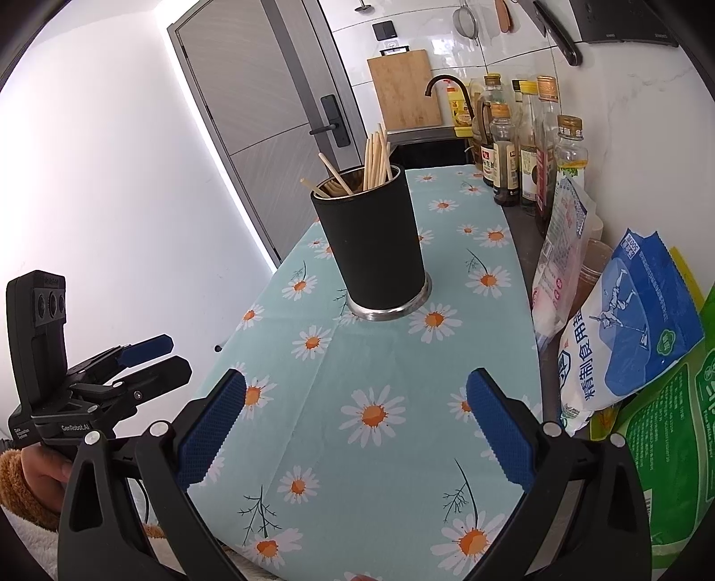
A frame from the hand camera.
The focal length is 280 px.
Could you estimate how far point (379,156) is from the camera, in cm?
29.2 centimeters

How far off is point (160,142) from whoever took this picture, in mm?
1039 millimeters

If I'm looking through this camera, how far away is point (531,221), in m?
0.402 meters

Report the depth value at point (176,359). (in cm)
13.8 centimeters

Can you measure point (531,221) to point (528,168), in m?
0.095 meters

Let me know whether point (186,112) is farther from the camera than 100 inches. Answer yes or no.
No

